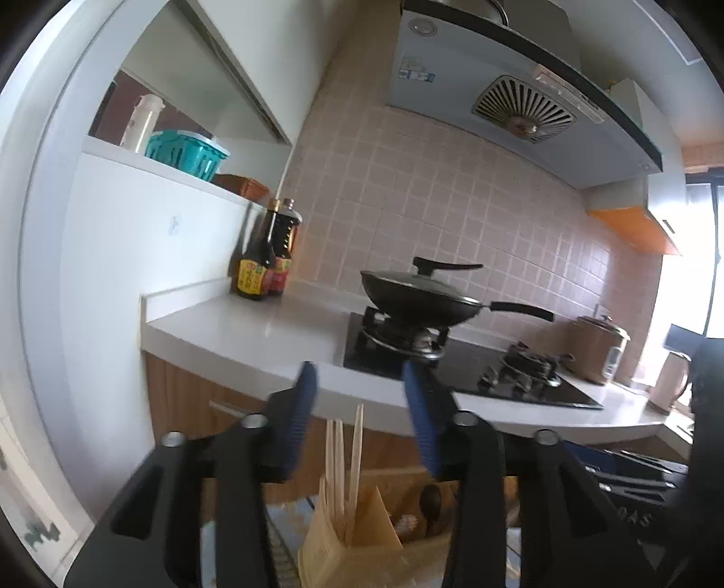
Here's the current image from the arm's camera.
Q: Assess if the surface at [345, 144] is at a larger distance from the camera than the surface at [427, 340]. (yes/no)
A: Yes
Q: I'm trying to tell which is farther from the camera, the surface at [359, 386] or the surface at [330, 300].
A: The surface at [330, 300] lies farther out.
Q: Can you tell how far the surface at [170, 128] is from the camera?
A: About 57.7 centimeters from the camera.
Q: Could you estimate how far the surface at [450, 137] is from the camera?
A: I'd estimate 86.1 centimeters.
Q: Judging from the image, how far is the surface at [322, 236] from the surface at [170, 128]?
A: Around 64.6 centimeters, point to point.
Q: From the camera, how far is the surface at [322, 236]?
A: Depth: 92.0 centimeters.
